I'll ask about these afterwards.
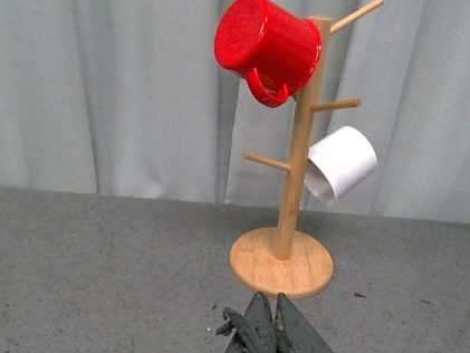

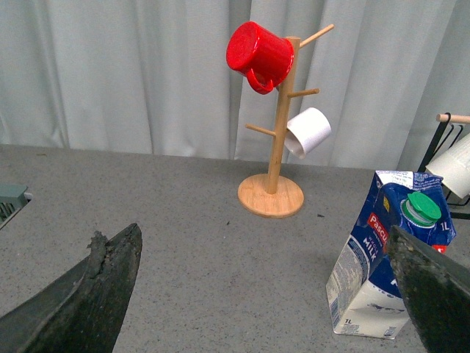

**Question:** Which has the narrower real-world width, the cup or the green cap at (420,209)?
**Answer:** The green cap.

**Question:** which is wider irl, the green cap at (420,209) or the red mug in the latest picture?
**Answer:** The red mug.

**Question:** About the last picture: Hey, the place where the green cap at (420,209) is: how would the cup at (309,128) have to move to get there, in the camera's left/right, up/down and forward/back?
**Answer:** Right: 3.5 centimetres, then down: 11.5 centimetres, then back: 24.6 centimetres.

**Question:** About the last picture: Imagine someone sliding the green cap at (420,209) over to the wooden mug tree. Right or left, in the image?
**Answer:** Left.

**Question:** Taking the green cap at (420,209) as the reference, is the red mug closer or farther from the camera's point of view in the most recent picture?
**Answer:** Farther.

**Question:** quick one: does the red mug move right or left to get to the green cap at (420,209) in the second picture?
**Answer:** Right.

